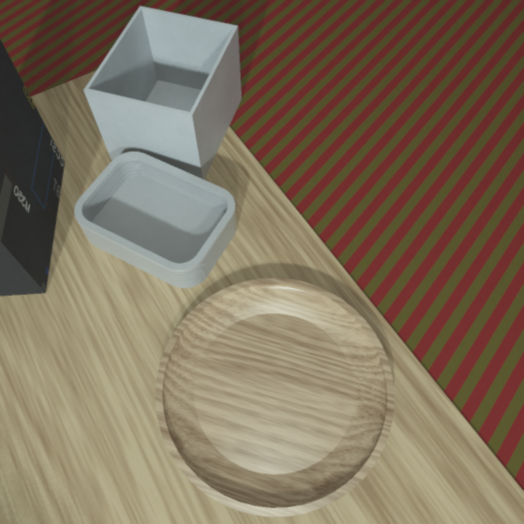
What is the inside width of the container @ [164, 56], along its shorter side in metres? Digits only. 0.069
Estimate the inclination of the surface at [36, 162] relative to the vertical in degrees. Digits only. 0
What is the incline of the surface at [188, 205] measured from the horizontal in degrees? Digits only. 0
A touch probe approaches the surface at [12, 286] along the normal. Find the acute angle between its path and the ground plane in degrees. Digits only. 0
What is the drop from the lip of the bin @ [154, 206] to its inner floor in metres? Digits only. 0.020
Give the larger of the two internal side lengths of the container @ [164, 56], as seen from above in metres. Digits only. 0.083
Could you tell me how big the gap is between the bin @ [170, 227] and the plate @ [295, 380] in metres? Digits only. 0.016
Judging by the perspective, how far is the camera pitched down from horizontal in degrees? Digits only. 61
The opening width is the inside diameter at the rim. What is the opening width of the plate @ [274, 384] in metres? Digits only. 0.127
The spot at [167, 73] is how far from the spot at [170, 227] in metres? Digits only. 0.143
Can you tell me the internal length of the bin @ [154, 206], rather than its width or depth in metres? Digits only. 0.085
